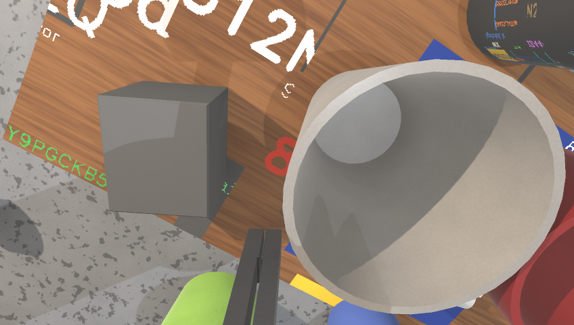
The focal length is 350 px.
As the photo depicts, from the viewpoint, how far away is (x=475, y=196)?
13.2 centimetres

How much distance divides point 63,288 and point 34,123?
0.116m

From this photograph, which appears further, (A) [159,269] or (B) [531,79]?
(A) [159,269]

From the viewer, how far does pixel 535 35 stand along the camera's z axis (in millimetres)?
134

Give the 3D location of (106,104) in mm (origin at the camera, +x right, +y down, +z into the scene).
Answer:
(-76, -24, 148)

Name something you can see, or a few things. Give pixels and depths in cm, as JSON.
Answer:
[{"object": "cup", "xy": [422, 184], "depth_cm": 16.3}, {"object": "block", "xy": [164, 147], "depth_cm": 15.4}]

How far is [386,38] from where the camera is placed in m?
0.187

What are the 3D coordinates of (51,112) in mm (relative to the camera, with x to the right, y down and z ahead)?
(-135, -28, 201)

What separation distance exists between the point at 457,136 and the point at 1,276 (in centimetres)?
29.5

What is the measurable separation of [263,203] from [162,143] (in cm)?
8.5

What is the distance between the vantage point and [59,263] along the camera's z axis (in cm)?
23.6

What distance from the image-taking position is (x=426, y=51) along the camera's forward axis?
18.9 cm

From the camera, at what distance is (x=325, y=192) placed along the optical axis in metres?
0.161

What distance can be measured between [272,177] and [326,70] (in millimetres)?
70

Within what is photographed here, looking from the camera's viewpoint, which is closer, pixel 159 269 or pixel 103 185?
pixel 103 185

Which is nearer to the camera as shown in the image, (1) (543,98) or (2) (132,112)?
(2) (132,112)

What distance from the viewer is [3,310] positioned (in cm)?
25.0

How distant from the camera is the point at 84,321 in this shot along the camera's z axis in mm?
253
